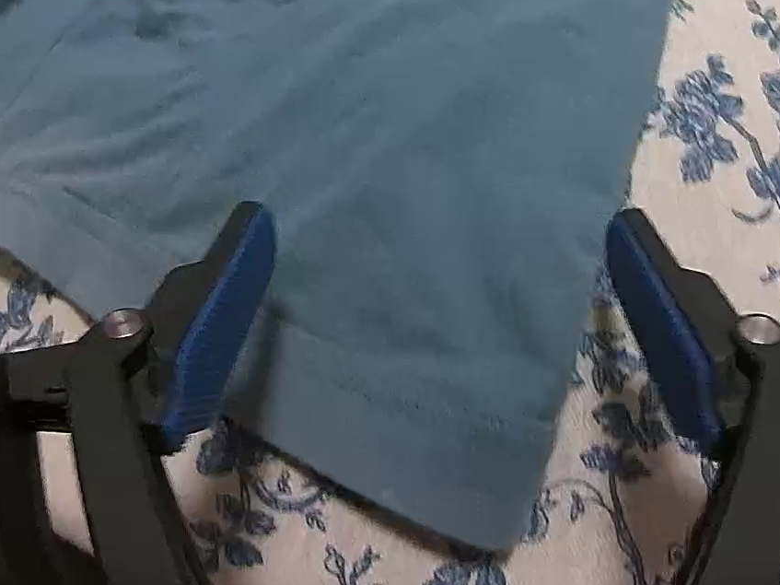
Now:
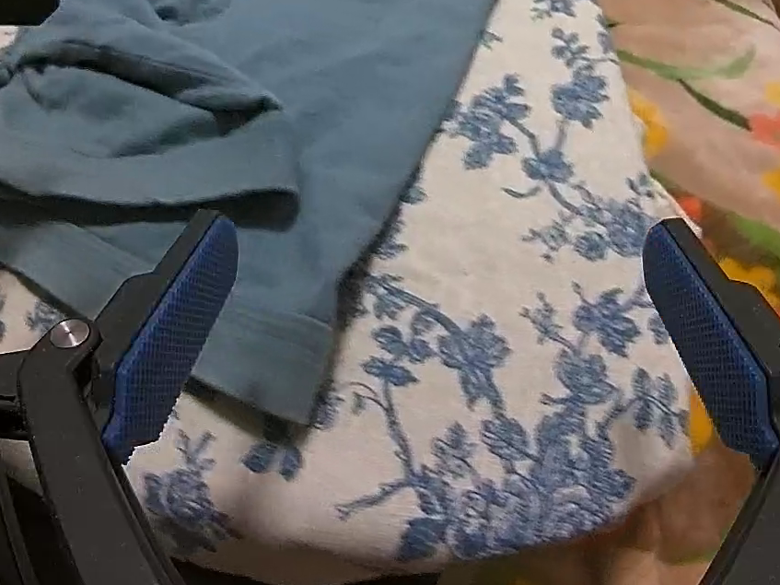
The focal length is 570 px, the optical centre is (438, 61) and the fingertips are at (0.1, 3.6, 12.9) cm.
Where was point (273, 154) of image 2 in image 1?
[432, 152]
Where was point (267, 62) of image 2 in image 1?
[413, 19]
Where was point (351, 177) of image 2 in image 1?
[547, 190]
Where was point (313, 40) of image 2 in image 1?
out of view
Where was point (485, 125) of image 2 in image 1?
[698, 122]
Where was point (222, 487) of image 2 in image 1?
out of view
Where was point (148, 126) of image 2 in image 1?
[252, 100]
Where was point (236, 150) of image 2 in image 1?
[379, 142]
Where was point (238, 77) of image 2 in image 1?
[371, 38]
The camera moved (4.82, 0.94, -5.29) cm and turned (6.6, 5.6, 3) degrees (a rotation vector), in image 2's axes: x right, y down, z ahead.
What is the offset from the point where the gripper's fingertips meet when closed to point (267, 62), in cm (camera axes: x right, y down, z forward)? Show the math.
In image 1: (413, 19)
Lens distortion: small
With the camera's turn undone = (413, 19) rotated by (-6.6, -5.6, -3) degrees = (356, 88)
Parallax in x = 356 − 267 = 89 px
Pixels from centre = 356 − 438 = -82 px
Depth = (focal length × move right − pixels from centre × move ahead) / parallax = (570 × 4.82 − (-82) × (-5.29)) / 89 = (2747.4 − 433.78) / 89 = 2313.62 / 89 = 26.0 cm
Right of the camera ≈ -8.1 cm
Down from the camera ≈ 0.0 cm
From the fingertips = (right, down, depth) − fingertips = (-8.1, 0.0, 26.0) − (0.1, 3.6, 12.9) = (-8.2, -3.6, 13.1) cm
Between the fingers? no
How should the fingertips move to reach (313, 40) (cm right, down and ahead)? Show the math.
In image 1: out of view, so can't triangulate
Depth by eye ≈ 26.4 cm
Right of the camera = (x − centre x) × depth / focal length = (313 − 438) × 26.4 / 570 = -5.8 cm
Down from the camera = (y − centre y) × depth / focal length = (40 − 61) × 26.4 / 570 = -1.0 cm
From the fingertips = (right, down, depth) − fingertips = (-5.8, -1.0, 26.4) − (0.1, 3.6, 12.9) = (-5.9, -4.6, 13.5) cm
Between the fingers? no
